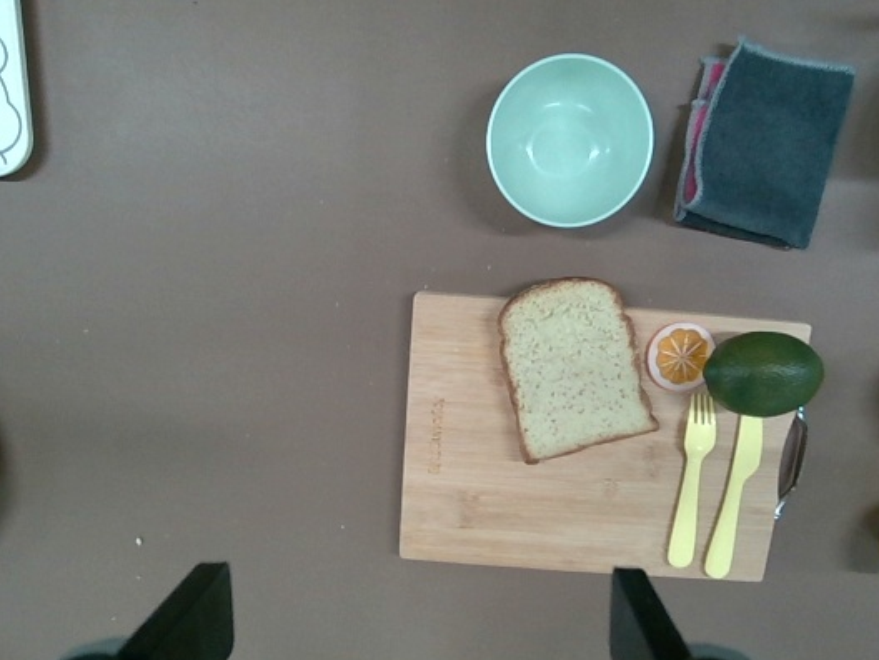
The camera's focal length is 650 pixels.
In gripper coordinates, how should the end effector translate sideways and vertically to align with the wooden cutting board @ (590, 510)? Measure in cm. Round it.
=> right 12 centimeters and down 13 centimeters
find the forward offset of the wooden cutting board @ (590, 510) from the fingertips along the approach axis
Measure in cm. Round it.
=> 39 centimeters
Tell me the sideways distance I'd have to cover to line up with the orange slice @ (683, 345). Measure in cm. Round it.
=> right 19 centimeters
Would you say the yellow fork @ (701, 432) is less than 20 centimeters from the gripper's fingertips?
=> no
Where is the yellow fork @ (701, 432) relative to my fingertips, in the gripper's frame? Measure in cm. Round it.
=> right 21 centimeters, down 5 centimeters and forward 37 centimeters
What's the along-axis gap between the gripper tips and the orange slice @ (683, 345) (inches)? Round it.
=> 14 inches
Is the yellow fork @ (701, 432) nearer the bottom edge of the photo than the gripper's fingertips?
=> no
